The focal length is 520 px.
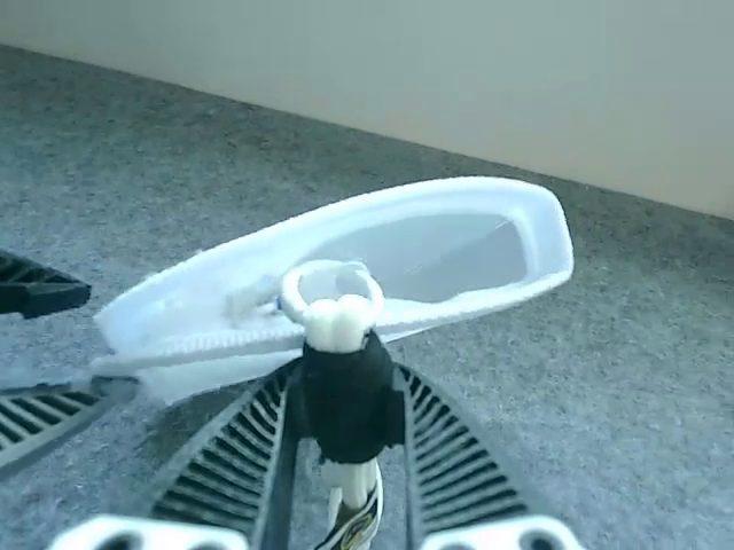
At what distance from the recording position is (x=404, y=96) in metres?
0.495

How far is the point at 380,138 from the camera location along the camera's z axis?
19.63 inches

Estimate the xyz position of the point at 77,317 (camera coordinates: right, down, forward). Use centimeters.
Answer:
(-18.7, 2.6, 32.0)

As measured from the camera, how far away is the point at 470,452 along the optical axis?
0.301ft

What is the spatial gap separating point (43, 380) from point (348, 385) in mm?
260

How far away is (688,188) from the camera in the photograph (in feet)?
1.631

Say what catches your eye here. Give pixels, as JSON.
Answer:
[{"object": "pouch", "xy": [459, 245]}]

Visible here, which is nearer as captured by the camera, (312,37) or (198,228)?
(198,228)

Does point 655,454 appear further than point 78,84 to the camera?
No

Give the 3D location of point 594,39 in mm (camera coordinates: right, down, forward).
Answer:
(177, -196, 430)

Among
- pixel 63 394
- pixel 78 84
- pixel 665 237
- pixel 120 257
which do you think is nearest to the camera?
pixel 63 394

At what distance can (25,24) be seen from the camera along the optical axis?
54.3cm

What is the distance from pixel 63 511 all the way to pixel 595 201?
17.86 inches

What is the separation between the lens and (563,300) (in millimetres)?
379

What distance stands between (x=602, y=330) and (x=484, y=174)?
0.185m

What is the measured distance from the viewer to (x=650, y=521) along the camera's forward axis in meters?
0.273

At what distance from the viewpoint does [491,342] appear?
1.127 ft

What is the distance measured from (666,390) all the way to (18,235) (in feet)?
1.476
